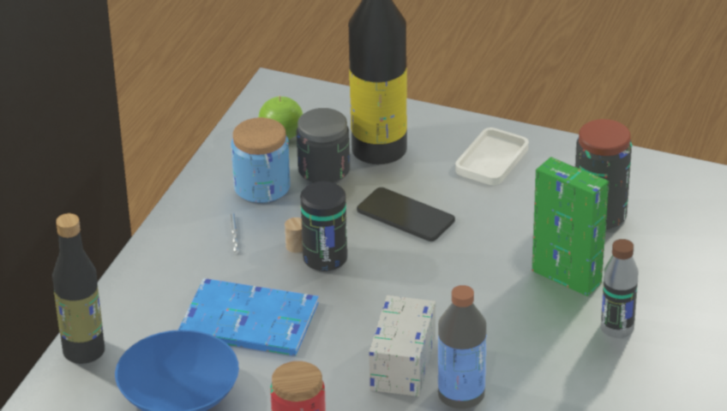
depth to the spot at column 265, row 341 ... 310 centimeters.
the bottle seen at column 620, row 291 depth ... 306 centimeters.
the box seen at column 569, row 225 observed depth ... 313 centimeters.
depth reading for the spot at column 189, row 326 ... 313 centimeters.
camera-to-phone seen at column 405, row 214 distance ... 333 centimeters.
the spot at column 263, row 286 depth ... 322 centimeters.
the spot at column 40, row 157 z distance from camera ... 361 centimeters.
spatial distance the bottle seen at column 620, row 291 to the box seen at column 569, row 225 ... 13 centimeters.
